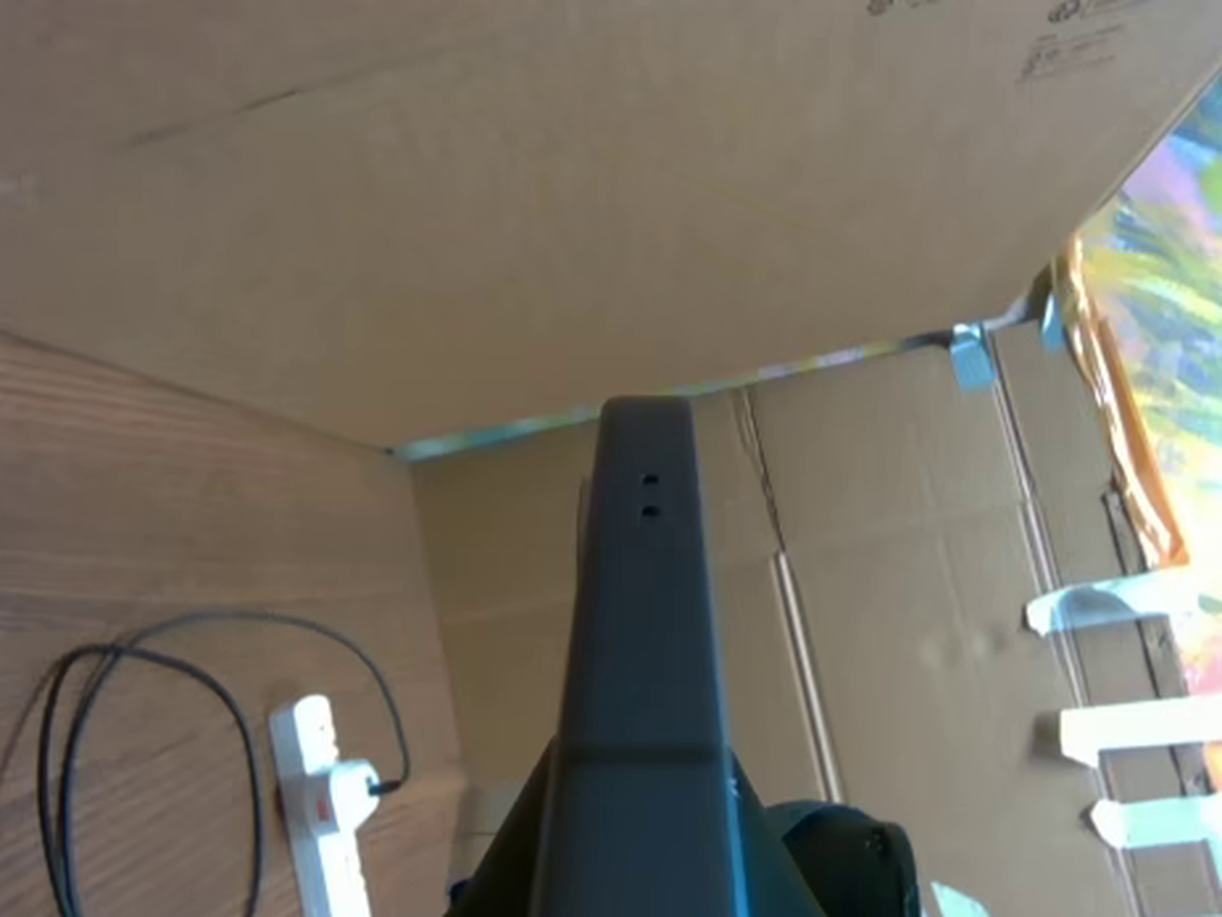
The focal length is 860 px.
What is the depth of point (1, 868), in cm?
42.2
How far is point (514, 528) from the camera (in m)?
1.099
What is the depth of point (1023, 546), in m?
1.011
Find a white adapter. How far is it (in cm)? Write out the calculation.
Pixel: (327, 799)
Opposite edges: (288, 829), (366, 817)
Apparent span = sqrt((366 - 288)**2 + (829 - 817)**2) = 79 px
Physical span ~ 6.1 cm
Depth = focal length * physical span / apparent span = 860 * 6.1 / 79 = 66.4 cm
